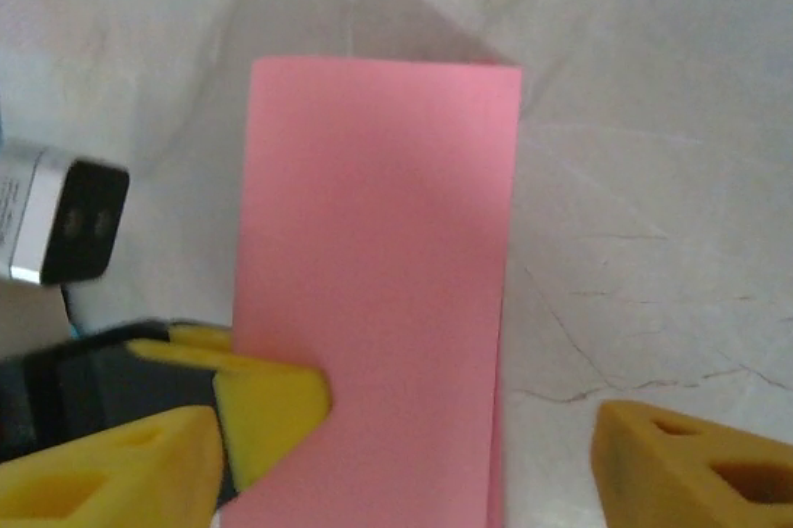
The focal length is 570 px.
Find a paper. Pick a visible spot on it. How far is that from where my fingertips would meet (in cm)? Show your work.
Where the fingertips would meet: pixel (404, 436), depth ≈ 9.3 cm
Paper: pixel (375, 308), depth ≈ 18.7 cm
Ahead = object depth − fingertip depth = 18.7 − 9.3 = 9.4 cm
Right of the fingertips ≈ -0.8 cm
Down from the fingertips ≈ -0.7 cm
Straight-line distance = √(ahead² + right² + down²) = √(9.4² + (-0.8)² + (-0.7)²) = 9.5 cm
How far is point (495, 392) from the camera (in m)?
0.189
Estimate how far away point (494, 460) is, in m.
0.190
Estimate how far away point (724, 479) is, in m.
0.070
